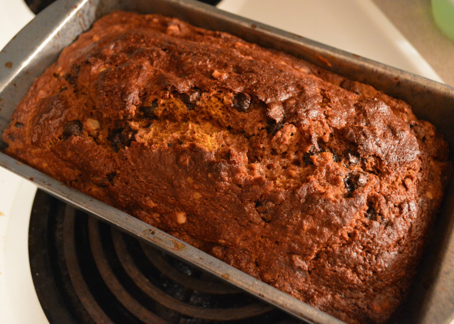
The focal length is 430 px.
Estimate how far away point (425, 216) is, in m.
0.208
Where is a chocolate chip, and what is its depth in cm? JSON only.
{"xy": [121, 138], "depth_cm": 22.1}
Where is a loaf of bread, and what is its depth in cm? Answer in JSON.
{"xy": [241, 157], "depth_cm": 21.1}
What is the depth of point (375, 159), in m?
0.211
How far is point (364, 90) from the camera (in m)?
0.233
